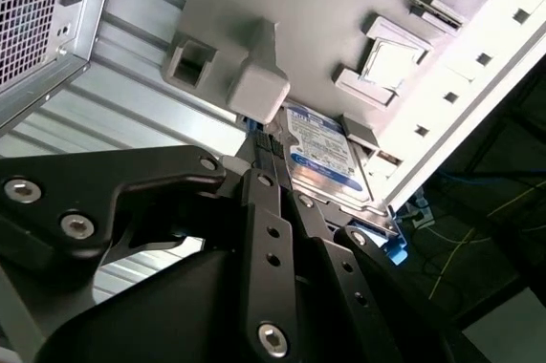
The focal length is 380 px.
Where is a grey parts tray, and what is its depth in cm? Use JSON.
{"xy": [273, 21], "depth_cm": 31.8}
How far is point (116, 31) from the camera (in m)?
0.336
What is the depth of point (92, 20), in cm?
32.1
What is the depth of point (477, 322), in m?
1.666
